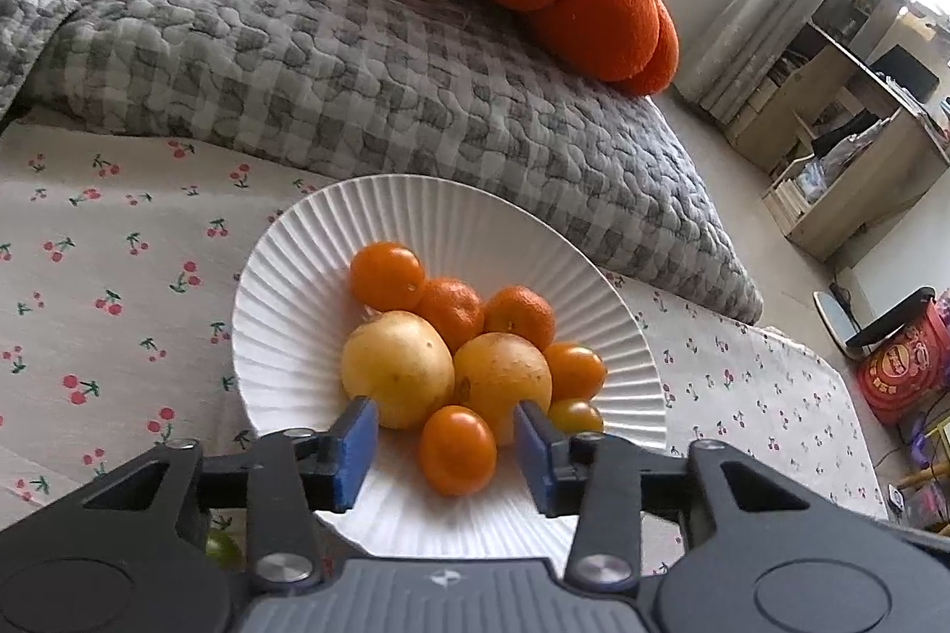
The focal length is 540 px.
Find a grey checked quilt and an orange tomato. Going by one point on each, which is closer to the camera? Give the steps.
Grey checked quilt: pixel (317, 82), depth ≈ 29.2 cm
Orange tomato: pixel (456, 448), depth ≈ 19.8 cm
Compare the depths: 19.8 < 29.2
Answer: orange tomato
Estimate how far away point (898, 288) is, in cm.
139.8
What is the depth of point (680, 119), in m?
1.970
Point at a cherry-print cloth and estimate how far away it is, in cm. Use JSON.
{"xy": [61, 312], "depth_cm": 19.9}
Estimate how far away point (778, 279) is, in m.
1.470
